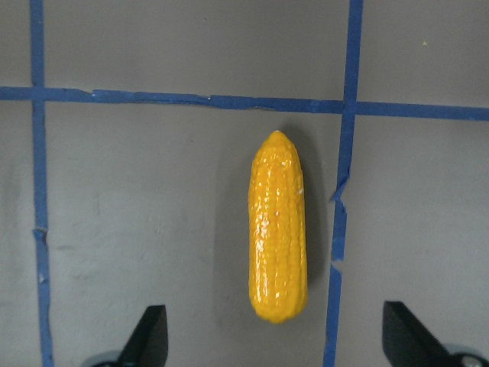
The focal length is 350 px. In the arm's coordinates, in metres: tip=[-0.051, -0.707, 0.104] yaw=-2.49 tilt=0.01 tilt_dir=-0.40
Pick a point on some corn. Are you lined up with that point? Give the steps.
Corn: at (277, 284)
Spot straight below the gripper: (265, 264)
Offset right in the picture ≈ 0.007 m
Offset up in the picture ≈ -0.013 m
Picture right, in the arm's axes = (cos(yaw), sin(yaw)) = (cos(-2.49), sin(-2.49)) = (-0.795, -0.606)
Picture up, in the arm's axes = (-sin(yaw), cos(yaw)) = (0.606, -0.795)
Move = offset right × picture right + offset up × picture up = 0.007 × (-0.795, -0.606) + (-0.013) × (0.606, -0.795) = (-0.013, 0.006) m
Goal = tip + move = (-0.051, -0.707) + (-0.013, 0.006) = (-0.064, -0.701) m
Length of the move = √((-0.013)² + 0.006²) = 0.014 m
Lined up (within 0.02 m)? 0.014 < 0.02, so yes
